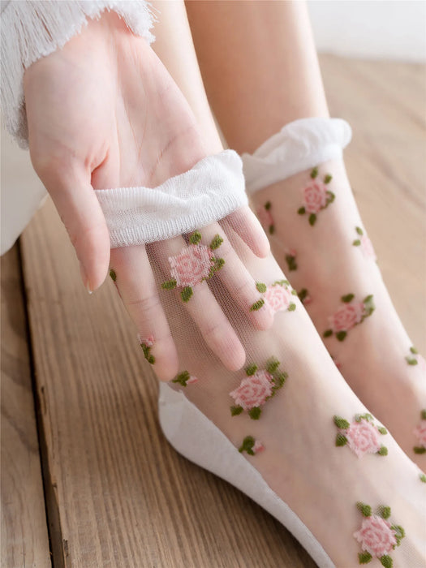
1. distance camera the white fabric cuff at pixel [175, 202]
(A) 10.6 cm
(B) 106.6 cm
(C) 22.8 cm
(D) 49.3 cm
D
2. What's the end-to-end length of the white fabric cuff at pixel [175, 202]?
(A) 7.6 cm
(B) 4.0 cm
A
